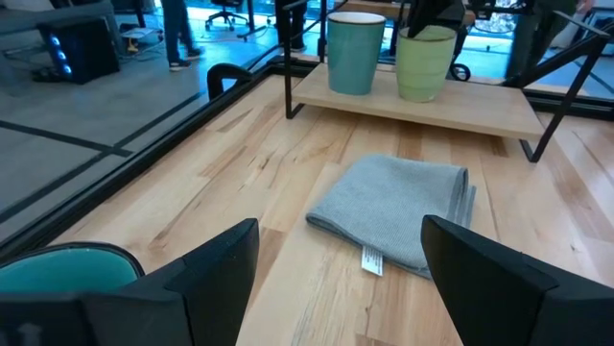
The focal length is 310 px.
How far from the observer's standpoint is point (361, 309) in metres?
0.269

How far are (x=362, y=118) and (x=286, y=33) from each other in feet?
0.657

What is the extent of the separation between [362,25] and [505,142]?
30.5cm

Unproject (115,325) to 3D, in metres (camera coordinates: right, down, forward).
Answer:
(-0.026, 0.020, 0.041)

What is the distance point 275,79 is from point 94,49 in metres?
3.052

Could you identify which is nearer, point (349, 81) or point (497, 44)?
point (349, 81)

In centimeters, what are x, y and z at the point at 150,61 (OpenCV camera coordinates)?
(-178.7, -127.3, 344.4)

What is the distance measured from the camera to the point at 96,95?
267.5 cm

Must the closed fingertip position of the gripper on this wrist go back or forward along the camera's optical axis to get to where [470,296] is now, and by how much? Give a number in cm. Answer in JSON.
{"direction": "back", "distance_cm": 3.0}

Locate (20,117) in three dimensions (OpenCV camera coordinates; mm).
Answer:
(-2168, -437, 2304)

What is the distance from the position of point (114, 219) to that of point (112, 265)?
0.182 meters

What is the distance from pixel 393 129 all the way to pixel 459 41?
0.240m

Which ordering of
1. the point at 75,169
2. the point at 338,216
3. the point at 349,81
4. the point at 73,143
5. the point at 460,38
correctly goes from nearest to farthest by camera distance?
the point at 338,216 < the point at 349,81 < the point at 460,38 < the point at 75,169 < the point at 73,143

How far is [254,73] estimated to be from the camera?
0.702m

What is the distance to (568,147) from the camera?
0.507m

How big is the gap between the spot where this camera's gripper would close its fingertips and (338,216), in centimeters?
22.9

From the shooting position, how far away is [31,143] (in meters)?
2.029

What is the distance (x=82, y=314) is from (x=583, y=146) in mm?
680

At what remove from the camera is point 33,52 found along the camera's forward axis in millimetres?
2884

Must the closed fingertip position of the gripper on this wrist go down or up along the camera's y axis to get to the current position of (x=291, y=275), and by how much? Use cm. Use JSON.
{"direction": "down", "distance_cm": 7.5}

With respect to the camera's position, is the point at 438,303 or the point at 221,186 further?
the point at 221,186

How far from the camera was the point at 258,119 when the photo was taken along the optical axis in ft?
1.825

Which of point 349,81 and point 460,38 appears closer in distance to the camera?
point 349,81

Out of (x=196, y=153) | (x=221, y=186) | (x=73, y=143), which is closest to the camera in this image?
(x=221, y=186)

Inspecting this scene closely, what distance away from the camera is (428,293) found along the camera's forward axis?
284 mm

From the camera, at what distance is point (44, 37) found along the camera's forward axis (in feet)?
8.695

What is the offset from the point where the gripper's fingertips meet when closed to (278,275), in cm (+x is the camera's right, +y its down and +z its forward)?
(-4.0, 7.5, 18.7)
